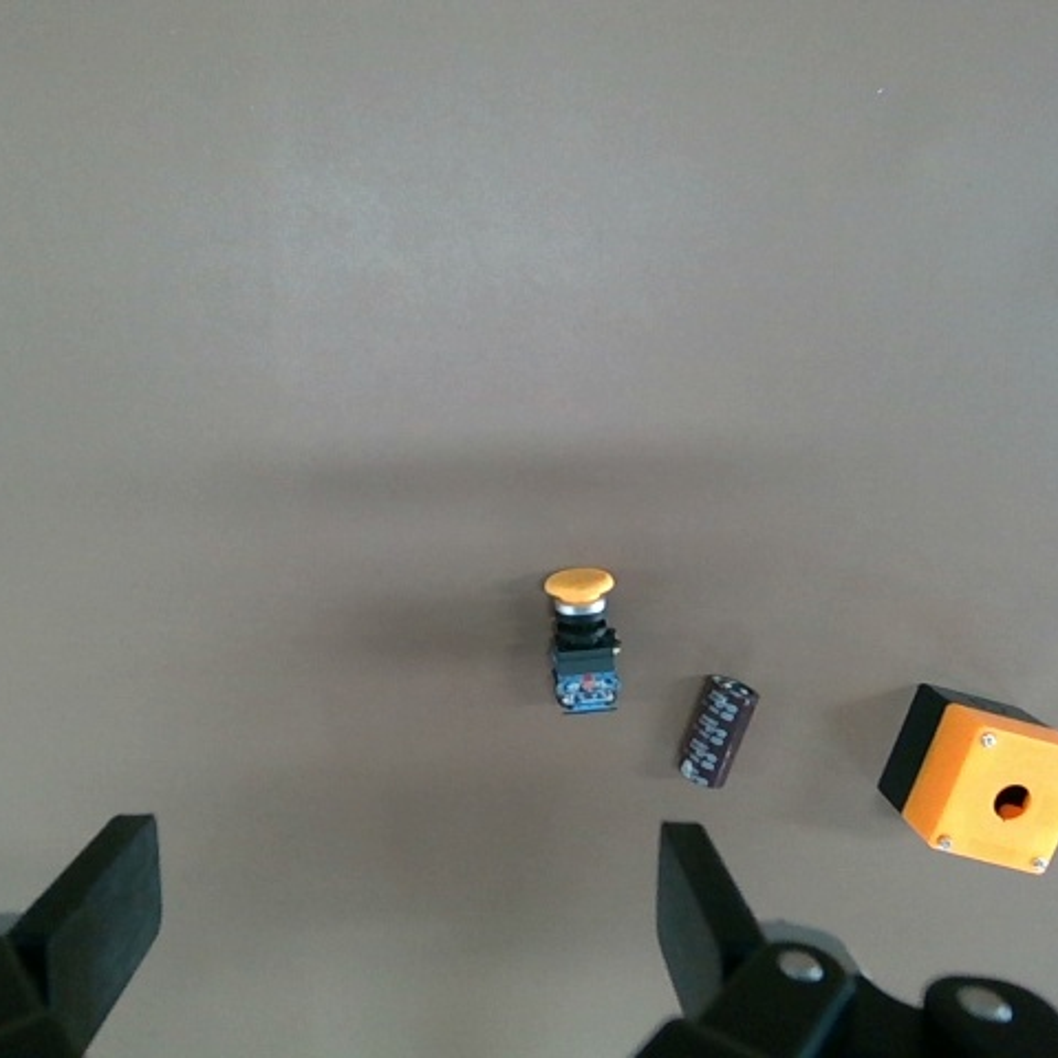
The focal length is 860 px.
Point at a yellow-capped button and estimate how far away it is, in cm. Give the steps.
Pixel: (583, 585)
Opposite edges: (545, 586), (611, 586)
Apparent size = 611 - 545 = 66 px
Physical size ≈ 3.7 cm
Distance from the camera = focal length × physical size / apparent size = 860 × 3.7 / 66 = 48.2 cm
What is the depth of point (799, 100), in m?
0.447
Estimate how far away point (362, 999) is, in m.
0.566
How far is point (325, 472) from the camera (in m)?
0.487
